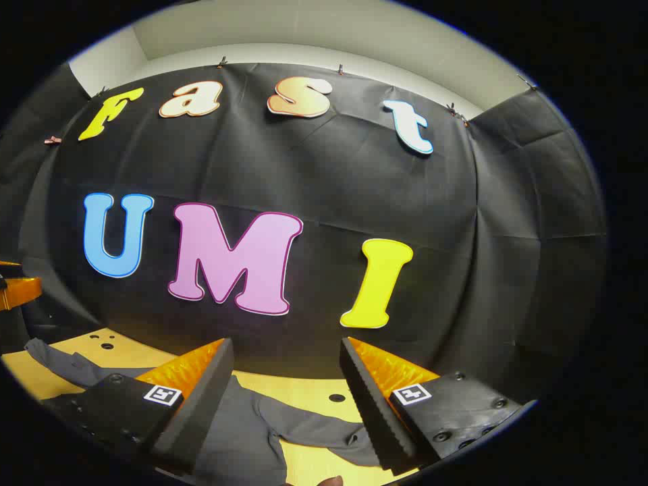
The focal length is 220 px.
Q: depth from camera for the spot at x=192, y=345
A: 52.3cm.
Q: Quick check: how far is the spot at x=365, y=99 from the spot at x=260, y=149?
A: 46.7cm.
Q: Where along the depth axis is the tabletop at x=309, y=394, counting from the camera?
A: 53.2cm.
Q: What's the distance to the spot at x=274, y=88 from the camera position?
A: 55.8cm.
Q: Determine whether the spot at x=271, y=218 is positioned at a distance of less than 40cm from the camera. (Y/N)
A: N.
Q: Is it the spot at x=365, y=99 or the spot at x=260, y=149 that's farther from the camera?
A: The spot at x=365, y=99.
